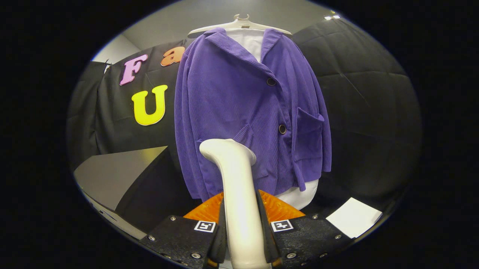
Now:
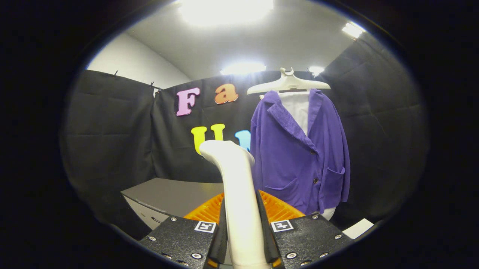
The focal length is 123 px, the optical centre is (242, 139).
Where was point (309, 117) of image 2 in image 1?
[263, 45]
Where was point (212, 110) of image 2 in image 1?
[156, 73]
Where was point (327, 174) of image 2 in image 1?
[299, 119]
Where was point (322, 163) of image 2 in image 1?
[288, 101]
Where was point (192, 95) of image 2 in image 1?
[139, 61]
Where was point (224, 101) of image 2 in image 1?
[170, 62]
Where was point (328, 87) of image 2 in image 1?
[291, 35]
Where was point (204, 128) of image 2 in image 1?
[145, 93]
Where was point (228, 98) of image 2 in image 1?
[175, 59]
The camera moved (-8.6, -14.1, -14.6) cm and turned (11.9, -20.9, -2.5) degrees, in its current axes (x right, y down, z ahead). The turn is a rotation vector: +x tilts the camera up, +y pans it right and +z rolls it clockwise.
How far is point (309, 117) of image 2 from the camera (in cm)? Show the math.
Same point in image 1: (263, 45)
Lens distortion: too large to triangulate
Depth by eye ≈ 39.5 cm
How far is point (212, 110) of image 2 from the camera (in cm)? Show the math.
Same point in image 1: (156, 73)
Lens distortion: too large to triangulate
Depth by eye ≈ 108.2 cm
